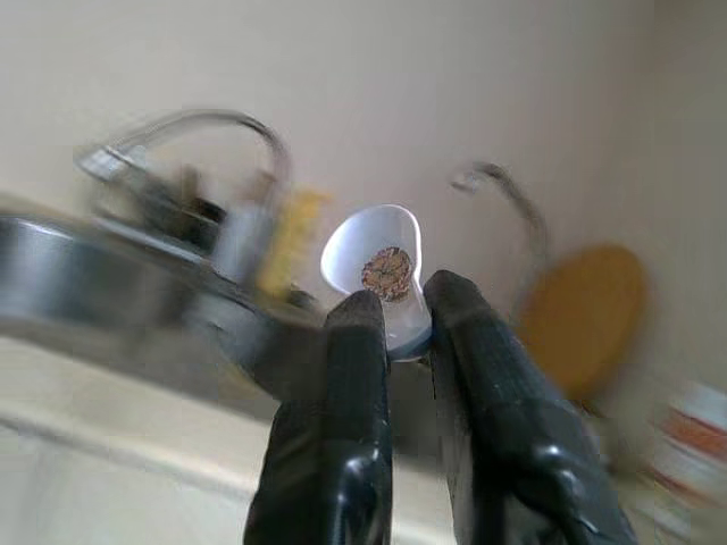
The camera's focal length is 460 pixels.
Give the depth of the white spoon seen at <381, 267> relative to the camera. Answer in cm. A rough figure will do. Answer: Looks like 12 cm.
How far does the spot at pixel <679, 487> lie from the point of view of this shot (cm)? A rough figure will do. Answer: Depth: 45 cm.
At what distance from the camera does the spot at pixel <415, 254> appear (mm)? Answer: 115 mm from the camera.
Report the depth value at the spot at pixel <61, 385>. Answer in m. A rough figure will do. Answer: 0.30 m from the camera.
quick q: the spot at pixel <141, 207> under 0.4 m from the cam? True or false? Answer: false
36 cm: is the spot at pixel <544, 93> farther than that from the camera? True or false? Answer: true
